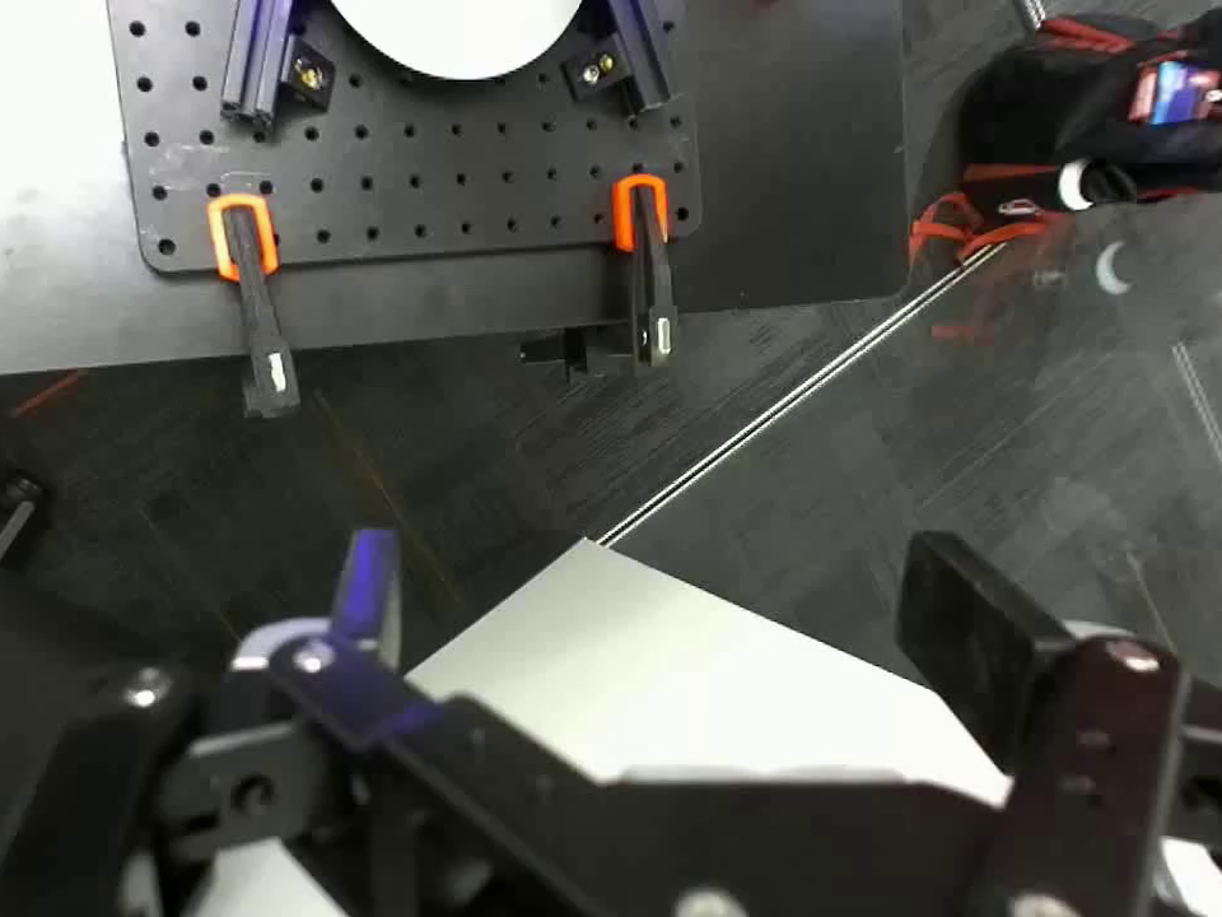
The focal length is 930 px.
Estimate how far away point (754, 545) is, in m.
1.69
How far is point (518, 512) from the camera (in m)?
1.55
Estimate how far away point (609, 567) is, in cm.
134.9
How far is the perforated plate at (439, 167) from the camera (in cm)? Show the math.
Physical size ≈ 30.0 cm
Edge pixels: (126, 137), (690, 100)
Size in pixels = √((690 - 126)² + (137 - 100)²) = 565 px
Depth = focal length · physical size / size in pixels = 930 · 30.0 / 565 = 49.4 cm
